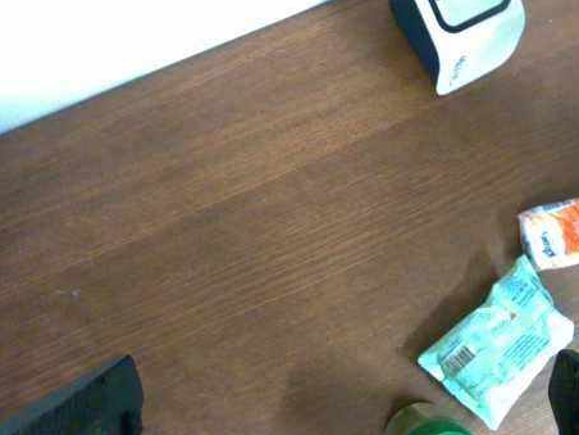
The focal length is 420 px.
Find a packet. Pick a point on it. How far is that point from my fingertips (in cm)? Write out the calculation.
Where the fingertips would meet: at (344, 377), depth: about 9.5 cm
Packet: at (484, 361), depth: about 34.0 cm
Forward = object depth - fingertip depth = 34.0 - 9.5 = 24.5 cm
Right of the fingertips: about 11.2 cm
Down from the fingertips: about 7.3 cm
Straight-line distance = sqrt(forward^2 + right^2 + down^2) = sqrt(24.5^2 + 11.2^2 + 7.3^2) = 27.9 cm
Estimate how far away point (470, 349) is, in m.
0.344
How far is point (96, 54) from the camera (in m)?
0.365
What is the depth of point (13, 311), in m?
0.364
